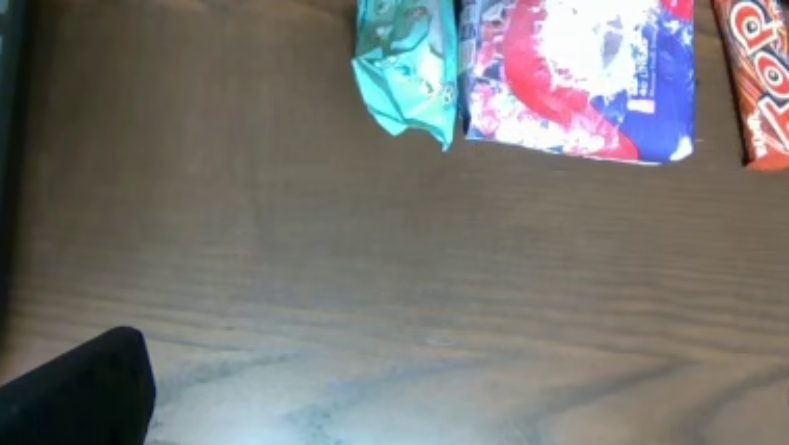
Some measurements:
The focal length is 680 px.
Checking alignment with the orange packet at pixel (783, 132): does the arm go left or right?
right

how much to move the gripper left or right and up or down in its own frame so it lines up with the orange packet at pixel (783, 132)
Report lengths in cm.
right: 18.4 centimeters, down: 10.2 centimeters

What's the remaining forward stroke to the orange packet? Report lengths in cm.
about 28.2 centimeters

